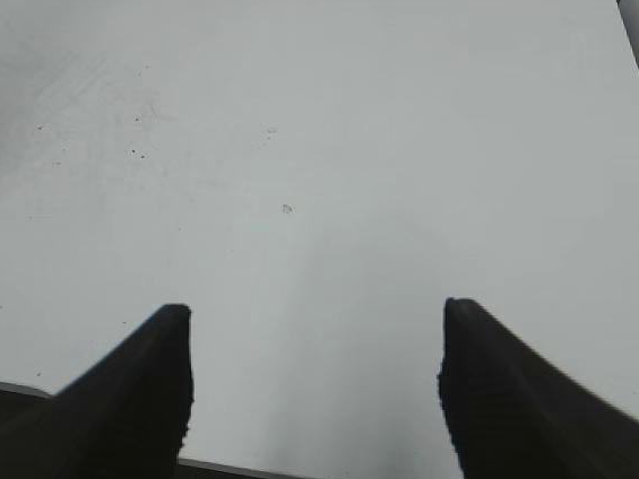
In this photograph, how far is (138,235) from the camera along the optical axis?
1.281 ft

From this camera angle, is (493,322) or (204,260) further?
(204,260)

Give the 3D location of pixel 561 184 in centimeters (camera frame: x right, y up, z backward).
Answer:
(19.7, 4.5, -45.0)

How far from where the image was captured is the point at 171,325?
0.10m

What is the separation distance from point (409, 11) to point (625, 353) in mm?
386

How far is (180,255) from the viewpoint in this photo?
38.4 centimetres

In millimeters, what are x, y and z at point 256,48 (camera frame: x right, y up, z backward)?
(-59, 180, -519)

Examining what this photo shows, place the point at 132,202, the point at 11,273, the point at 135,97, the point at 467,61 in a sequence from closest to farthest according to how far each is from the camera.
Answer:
the point at 11,273 < the point at 132,202 < the point at 135,97 < the point at 467,61

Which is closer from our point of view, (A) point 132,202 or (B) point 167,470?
(B) point 167,470

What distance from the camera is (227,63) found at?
1.652 ft

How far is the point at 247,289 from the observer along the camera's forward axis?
14.66 inches

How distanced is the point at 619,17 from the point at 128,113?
1.693 ft

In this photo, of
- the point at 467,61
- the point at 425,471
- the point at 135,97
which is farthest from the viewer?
the point at 467,61

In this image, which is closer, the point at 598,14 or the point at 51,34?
the point at 51,34

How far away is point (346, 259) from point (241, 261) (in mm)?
74

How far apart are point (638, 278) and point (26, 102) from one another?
0.49 meters

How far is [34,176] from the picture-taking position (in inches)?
16.24

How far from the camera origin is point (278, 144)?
0.45 meters

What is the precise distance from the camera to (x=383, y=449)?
0.32 m

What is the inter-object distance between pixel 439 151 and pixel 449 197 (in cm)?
4.8

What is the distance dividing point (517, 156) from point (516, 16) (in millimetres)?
207

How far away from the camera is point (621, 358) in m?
0.37

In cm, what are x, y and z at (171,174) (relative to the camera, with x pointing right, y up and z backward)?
(-11.3, 5.0, -42.4)
